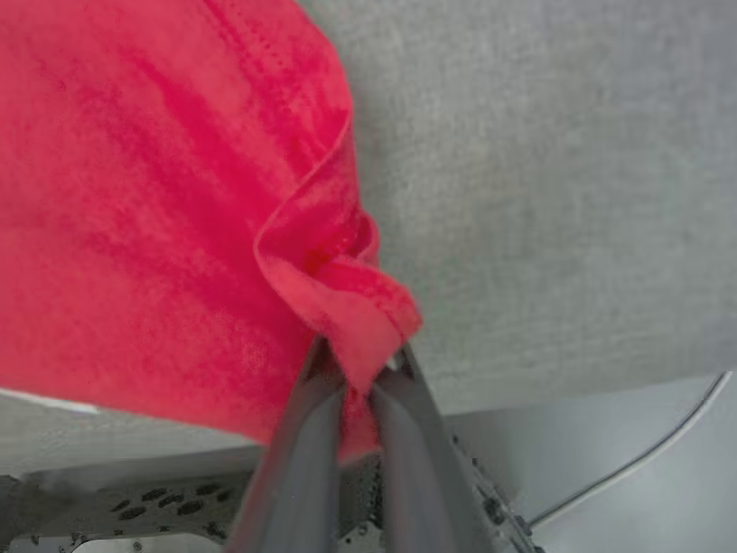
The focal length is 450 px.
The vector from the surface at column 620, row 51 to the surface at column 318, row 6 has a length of 3.1 in.
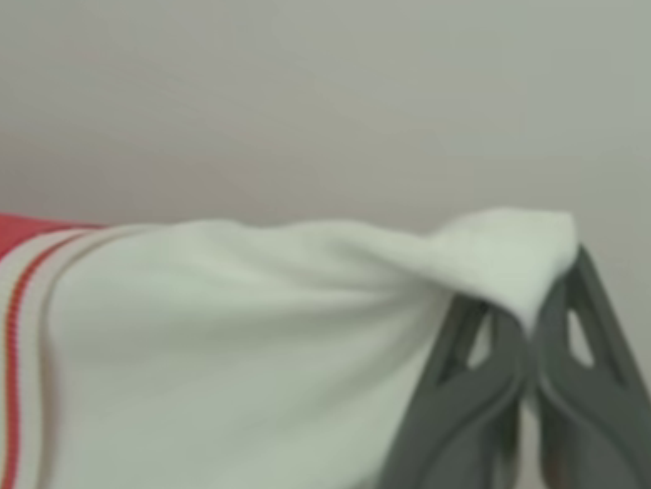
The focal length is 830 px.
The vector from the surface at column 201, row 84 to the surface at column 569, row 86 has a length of 5.2 in.
